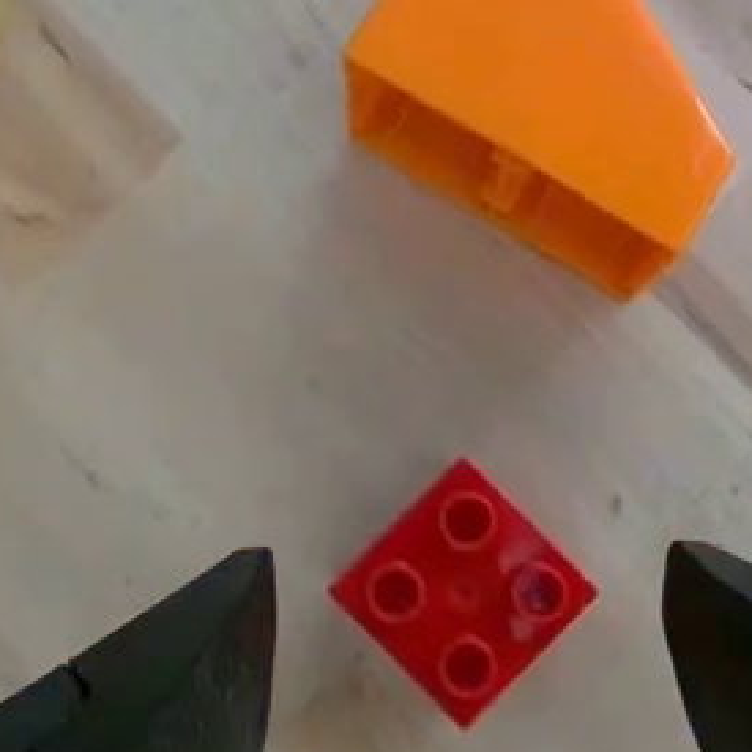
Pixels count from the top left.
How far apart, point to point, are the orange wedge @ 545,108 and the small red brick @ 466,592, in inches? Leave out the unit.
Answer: 3.1
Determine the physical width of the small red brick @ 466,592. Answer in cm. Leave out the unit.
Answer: 3.2
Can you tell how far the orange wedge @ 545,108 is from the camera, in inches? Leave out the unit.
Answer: 5.6
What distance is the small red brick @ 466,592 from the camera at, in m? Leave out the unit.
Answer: 0.144
